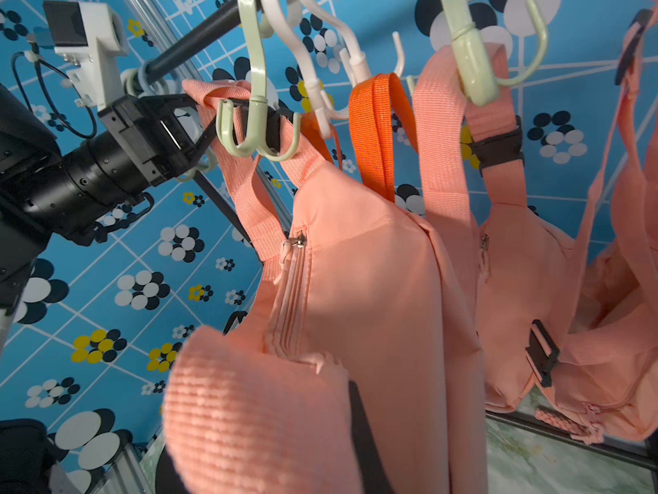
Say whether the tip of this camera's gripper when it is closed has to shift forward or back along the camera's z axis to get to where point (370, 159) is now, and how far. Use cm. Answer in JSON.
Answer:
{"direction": "forward", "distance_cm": 13.9}

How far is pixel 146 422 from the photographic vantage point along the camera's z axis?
75.5 centimetres

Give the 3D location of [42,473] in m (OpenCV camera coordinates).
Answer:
(-0.346, 0.253, 0.329)

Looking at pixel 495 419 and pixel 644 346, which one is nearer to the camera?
pixel 644 346

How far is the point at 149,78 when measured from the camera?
0.974 ft

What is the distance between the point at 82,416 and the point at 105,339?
0.562 ft

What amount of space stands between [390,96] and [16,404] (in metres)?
0.87

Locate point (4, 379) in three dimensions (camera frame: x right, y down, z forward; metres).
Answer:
(-0.644, 0.244, 0.537)

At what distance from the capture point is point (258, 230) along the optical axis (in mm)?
269

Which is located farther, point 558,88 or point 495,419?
point 495,419

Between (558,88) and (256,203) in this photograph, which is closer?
(256,203)

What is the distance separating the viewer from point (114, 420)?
0.69 metres

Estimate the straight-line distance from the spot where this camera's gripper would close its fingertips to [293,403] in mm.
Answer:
34

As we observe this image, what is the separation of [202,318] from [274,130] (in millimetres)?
738

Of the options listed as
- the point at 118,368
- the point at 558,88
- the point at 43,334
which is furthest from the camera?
the point at 118,368

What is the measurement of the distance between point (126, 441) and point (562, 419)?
37.54 inches

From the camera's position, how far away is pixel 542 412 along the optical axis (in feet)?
1.33

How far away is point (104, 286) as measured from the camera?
24.90 inches

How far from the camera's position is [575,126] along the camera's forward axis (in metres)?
0.39

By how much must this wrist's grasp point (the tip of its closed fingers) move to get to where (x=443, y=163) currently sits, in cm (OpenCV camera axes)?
(8.5, -10.6, 10.7)

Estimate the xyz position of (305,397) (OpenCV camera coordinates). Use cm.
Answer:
(-0.6, 3.5, 7.0)

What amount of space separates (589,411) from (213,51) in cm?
87.4

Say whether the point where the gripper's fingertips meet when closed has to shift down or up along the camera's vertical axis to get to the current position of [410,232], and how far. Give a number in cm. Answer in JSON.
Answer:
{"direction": "up", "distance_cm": 5.8}

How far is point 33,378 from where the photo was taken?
0.57 meters

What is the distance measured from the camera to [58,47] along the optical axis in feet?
0.71

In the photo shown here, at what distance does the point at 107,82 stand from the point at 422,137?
276 mm

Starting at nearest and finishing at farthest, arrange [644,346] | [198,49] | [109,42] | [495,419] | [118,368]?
[109,42], [198,49], [644,346], [495,419], [118,368]
